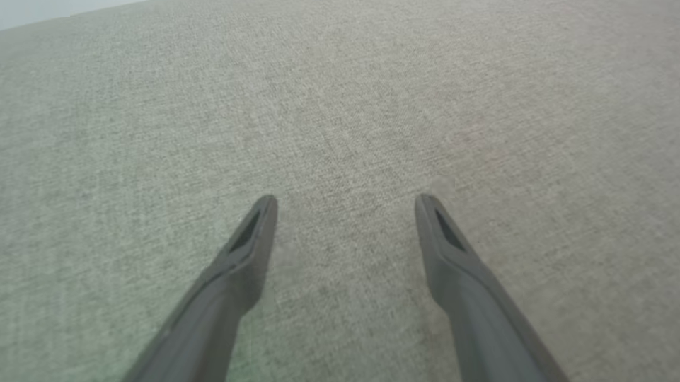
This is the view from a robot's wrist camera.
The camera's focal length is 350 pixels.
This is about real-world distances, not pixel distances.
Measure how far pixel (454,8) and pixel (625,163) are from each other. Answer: The direct distance between pixel (454,8) and pixel (625,163) works out to 5.9 in.
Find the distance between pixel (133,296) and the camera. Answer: Pixel (133,296) appears at a camera distance of 3.8 in.
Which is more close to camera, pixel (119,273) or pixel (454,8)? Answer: Of pixel (119,273) and pixel (454,8), nearest the camera position is pixel (119,273).
